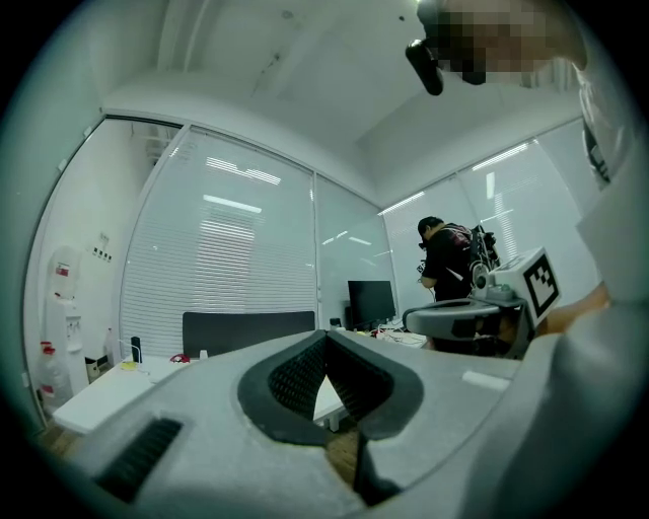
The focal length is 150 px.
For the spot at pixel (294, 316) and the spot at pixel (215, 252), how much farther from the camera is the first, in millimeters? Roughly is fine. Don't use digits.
one hundred sixty-one millimetres
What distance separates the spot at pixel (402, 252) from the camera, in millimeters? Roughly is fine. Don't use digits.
one thousand nine hundred seventy-six millimetres
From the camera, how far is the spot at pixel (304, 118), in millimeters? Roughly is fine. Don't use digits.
one thousand seven hundred sixty-five millimetres
